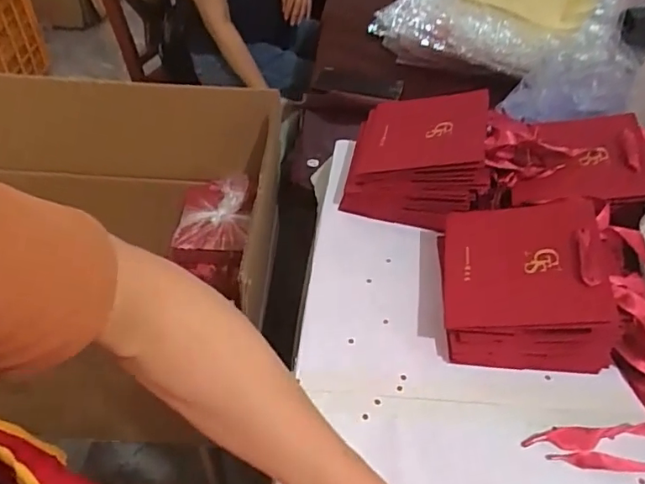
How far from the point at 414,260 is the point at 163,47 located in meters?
1.34

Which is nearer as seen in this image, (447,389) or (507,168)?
(447,389)

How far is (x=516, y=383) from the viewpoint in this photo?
1.614 ft

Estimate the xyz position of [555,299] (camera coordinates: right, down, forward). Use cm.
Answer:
(20.1, 5.0, 46.7)

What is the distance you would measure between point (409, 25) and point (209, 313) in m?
0.96

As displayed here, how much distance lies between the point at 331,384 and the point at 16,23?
8.545 ft

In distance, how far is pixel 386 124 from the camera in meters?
0.66

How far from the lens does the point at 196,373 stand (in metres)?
0.30

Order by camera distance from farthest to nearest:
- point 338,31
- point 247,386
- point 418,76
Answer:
point 338,31 > point 418,76 > point 247,386

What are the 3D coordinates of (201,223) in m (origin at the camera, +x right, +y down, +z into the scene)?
(-0.192, -0.029, 0.860)

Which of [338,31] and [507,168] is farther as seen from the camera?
[338,31]

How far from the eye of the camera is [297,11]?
5.245 feet

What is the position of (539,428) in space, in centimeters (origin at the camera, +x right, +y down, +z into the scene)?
(18.6, 15.9, 46.2)

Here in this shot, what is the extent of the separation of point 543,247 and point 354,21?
103.8 centimetres

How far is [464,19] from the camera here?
38.87 inches

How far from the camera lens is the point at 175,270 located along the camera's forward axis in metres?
0.32

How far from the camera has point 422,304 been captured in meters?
0.55

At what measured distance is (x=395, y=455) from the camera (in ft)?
1.47

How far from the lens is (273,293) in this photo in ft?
2.90

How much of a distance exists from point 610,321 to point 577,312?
31 mm

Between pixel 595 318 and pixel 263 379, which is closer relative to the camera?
pixel 263 379

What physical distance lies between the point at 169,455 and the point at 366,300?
539 mm

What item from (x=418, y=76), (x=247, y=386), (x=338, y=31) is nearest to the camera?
(x=247, y=386)
